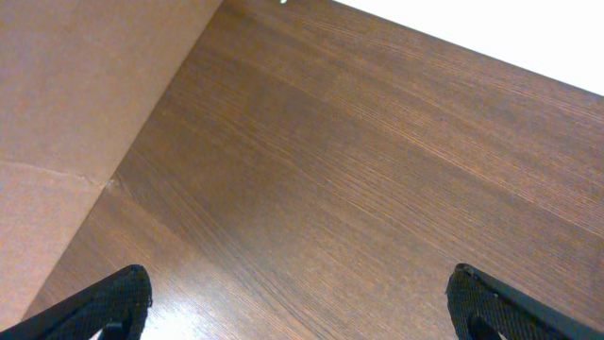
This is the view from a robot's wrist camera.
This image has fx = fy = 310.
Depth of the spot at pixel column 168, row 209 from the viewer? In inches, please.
18.5 inches
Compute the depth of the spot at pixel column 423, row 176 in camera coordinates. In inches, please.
15.1 inches
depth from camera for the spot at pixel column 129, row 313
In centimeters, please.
8.4 centimeters
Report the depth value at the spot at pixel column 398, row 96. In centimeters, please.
41.3 centimeters
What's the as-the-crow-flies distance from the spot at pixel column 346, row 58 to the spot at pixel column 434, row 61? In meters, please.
0.120 meters
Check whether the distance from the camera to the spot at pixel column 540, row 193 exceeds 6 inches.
yes
